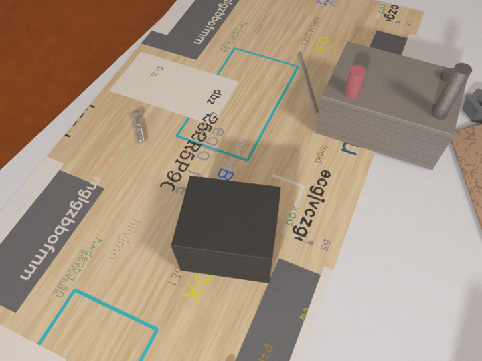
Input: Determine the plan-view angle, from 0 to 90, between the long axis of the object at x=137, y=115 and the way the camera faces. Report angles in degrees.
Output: 13°
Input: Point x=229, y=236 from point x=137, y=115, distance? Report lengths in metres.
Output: 0.157 m
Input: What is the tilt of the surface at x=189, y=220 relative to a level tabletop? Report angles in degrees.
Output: 0°
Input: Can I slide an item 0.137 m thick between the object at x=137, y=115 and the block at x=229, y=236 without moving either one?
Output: No
